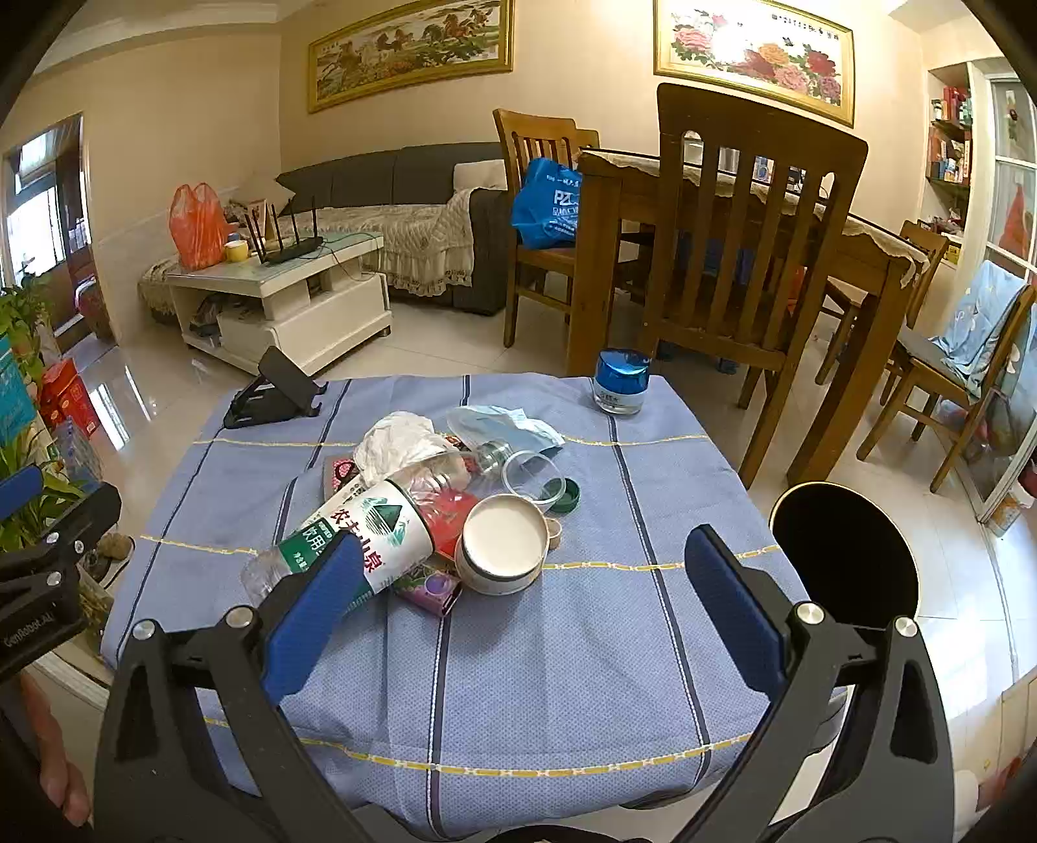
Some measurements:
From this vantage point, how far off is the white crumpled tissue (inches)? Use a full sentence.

The estimated depth of the white crumpled tissue from the camera is 13.1 inches.

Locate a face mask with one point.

506,425

